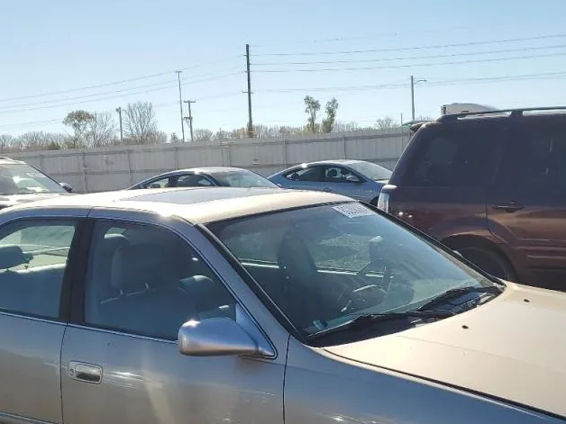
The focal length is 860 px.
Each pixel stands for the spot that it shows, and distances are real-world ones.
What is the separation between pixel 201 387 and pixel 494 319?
1191 mm

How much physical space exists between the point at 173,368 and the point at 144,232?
0.70m

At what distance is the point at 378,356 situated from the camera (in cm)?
291

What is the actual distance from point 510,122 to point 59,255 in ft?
15.3

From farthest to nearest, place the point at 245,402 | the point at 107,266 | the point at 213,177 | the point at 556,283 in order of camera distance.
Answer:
the point at 213,177 → the point at 556,283 → the point at 107,266 → the point at 245,402

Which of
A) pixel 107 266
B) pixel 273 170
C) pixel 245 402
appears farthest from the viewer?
pixel 273 170

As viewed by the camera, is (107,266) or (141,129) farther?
(141,129)

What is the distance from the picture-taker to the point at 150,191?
14.0ft

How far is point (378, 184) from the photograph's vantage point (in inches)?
680

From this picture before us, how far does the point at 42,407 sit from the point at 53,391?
0.38 ft

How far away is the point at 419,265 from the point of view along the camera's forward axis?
3935 mm

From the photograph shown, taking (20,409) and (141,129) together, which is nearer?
(20,409)

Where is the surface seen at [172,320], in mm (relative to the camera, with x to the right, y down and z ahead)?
(-440, 436, 3432)

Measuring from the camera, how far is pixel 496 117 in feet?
24.7

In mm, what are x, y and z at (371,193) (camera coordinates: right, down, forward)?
(1743, -362, 16923)

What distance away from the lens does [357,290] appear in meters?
3.54

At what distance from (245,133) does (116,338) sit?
60.9m

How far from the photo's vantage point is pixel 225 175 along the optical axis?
53.1 feet

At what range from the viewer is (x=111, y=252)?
12.5 feet

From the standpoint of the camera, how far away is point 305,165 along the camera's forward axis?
18.6 m

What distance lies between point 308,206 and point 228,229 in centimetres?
56

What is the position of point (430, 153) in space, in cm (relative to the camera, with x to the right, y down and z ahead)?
(132, -52, 773)
